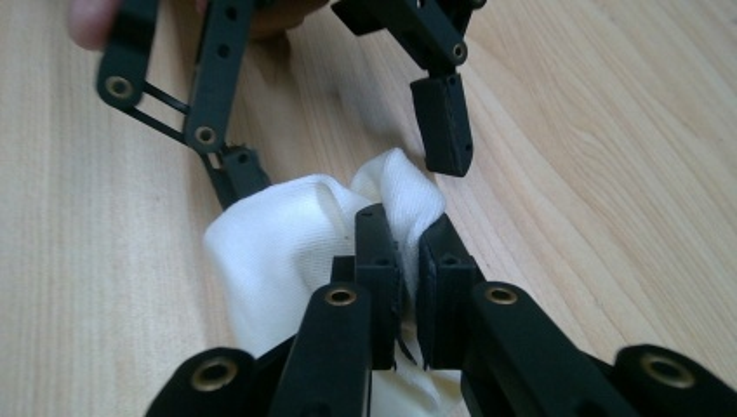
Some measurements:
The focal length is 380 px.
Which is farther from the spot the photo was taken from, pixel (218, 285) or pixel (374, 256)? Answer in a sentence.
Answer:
Pixel (218, 285) is the farther one.
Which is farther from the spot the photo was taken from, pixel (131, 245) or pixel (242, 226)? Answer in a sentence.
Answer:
Pixel (131, 245) is the farther one.
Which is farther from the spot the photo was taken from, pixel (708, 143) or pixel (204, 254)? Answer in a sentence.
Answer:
Pixel (708, 143) is the farther one.
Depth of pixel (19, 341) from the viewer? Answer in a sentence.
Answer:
It's 114 mm away.
